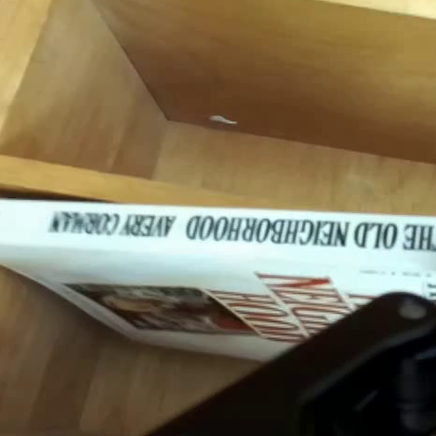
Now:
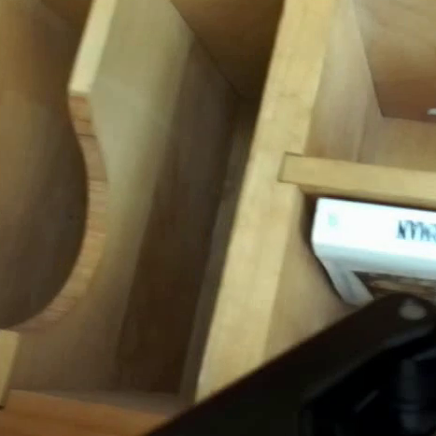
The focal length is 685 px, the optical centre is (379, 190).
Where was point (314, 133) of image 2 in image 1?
[14, 131]
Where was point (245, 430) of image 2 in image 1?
on the gripper
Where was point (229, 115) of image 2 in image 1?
hidden
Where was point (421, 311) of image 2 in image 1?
on the gripper
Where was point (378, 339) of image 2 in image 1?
on the gripper
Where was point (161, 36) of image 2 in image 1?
out of view
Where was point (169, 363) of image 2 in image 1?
out of view
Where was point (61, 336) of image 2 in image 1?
out of view
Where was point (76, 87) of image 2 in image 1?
out of view
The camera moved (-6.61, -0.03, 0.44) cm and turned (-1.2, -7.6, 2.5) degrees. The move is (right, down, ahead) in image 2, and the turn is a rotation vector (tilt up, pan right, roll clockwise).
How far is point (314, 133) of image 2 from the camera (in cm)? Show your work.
Match in image 1: (14, 131)
Lens distortion: small
Corrected for the turn = (14, 131) rotated by (1.2, 7.6, -2.5) degrees = (121, 134)
Parallax in x = 121 - 314 = -193 px
Pixels from centre = 121 - 379 = -258 px
Depth = (focal length × move right - pixels from centre × move ahead) / parallax = (685 × (-6.61) - (-258) × 0.44) / (-193) = (-4527.85 - (-113.52)) / (-193) = -4414.33 / (-193) = 22.9 cm
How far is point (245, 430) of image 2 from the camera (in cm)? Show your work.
Match in image 1: it moves with the camera, so can't triangulate
Depth ≈ 9.0 cm
